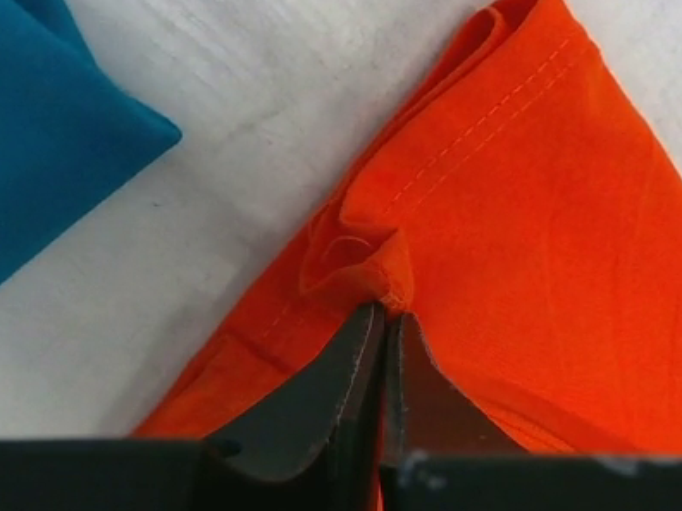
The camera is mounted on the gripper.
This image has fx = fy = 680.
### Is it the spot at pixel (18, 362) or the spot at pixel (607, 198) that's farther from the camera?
spot at pixel (607, 198)

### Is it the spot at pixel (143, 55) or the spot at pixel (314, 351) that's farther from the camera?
spot at pixel (314, 351)

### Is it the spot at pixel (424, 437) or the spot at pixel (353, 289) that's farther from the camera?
spot at pixel (353, 289)

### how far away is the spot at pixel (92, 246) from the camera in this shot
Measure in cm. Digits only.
15.6

